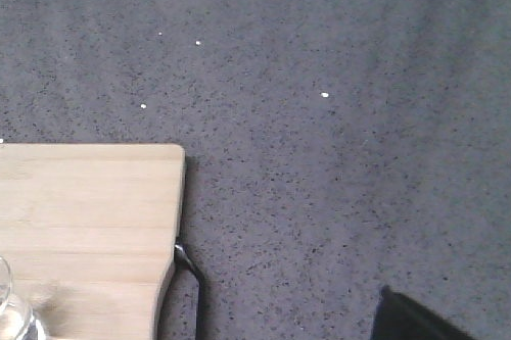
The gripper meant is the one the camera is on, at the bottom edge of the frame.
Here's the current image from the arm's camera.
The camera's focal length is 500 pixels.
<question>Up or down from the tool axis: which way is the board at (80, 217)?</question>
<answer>down</answer>
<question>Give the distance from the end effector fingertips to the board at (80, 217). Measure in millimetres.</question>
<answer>226</answer>
